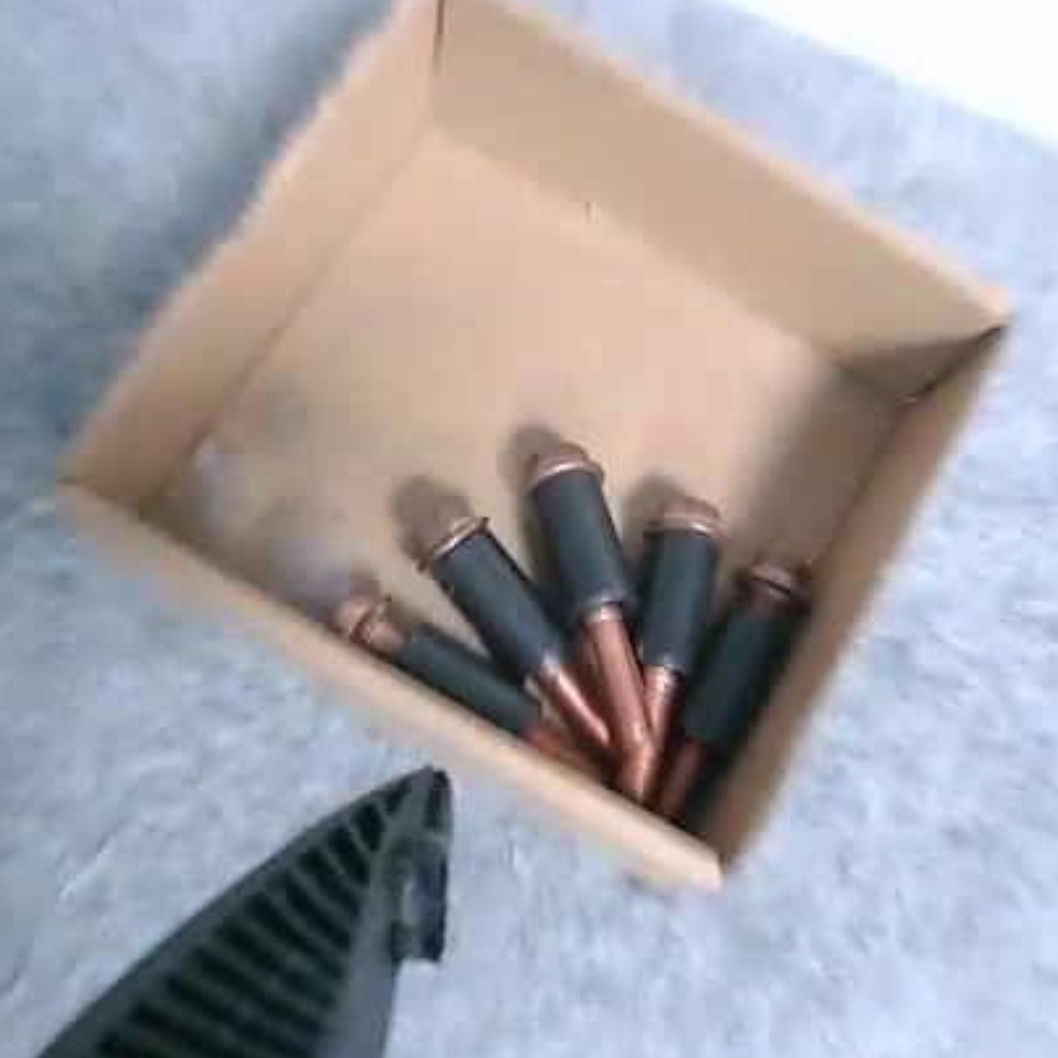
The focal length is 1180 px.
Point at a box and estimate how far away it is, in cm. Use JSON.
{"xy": [544, 295], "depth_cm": 29.9}
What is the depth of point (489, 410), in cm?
29.0
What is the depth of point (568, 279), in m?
0.301
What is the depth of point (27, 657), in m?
0.260
